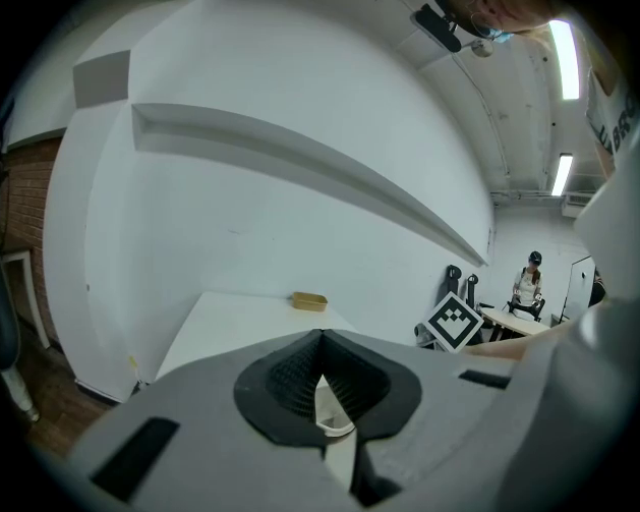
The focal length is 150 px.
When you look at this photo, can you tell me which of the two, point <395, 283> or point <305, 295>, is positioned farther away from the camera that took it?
point <395, 283>

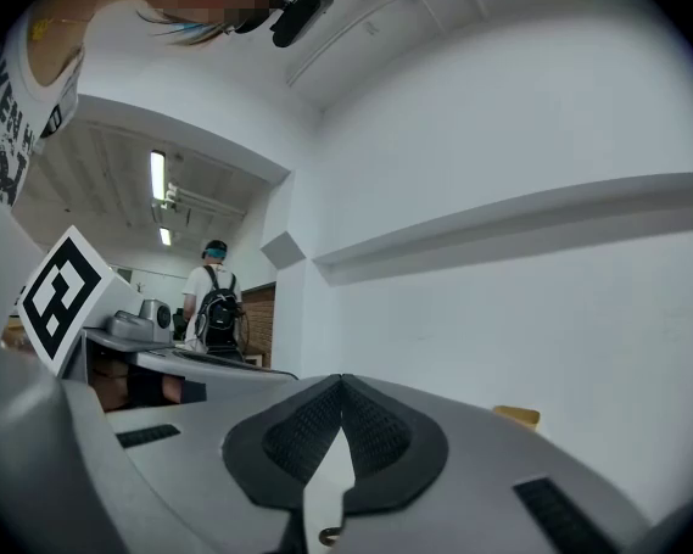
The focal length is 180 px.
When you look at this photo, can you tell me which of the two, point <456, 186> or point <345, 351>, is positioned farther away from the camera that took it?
point <345, 351>

